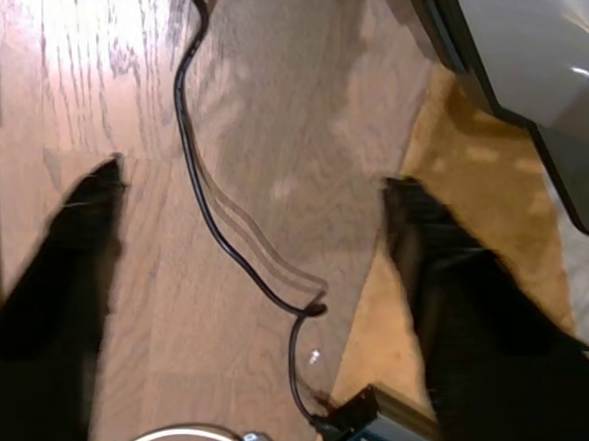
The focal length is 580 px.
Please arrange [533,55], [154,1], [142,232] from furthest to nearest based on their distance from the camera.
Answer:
[142,232], [154,1], [533,55]

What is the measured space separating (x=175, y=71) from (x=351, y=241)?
0.876 ft

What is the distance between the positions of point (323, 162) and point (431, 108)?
11.4 centimetres

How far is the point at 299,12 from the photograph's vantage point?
51.2 centimetres

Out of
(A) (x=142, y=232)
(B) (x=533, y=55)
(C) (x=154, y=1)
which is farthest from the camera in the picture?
(A) (x=142, y=232)

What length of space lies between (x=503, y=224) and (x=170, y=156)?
0.369 meters

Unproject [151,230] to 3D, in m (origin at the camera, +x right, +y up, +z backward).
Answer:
(-0.151, -0.010, -0.601)

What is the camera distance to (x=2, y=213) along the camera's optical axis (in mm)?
561

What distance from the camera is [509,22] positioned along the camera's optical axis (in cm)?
30.9

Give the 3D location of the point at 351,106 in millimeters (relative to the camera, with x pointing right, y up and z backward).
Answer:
(53, 109, -567)

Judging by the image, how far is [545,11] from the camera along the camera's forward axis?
1.005 feet

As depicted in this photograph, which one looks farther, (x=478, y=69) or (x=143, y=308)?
(x=143, y=308)

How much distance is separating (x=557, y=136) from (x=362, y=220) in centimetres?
28.0

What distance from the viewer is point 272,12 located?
0.508 m

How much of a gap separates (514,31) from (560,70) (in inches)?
1.46

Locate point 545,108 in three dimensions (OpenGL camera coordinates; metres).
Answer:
(0.139, 0.063, -0.349)

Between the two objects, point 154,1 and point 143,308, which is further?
point 143,308

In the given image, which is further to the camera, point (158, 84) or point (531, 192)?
point (531, 192)

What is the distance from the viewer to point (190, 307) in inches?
26.14

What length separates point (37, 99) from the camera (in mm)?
507

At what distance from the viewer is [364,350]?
74.3 cm

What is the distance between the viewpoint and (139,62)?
50.7 centimetres

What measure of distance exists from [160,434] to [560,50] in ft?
2.192
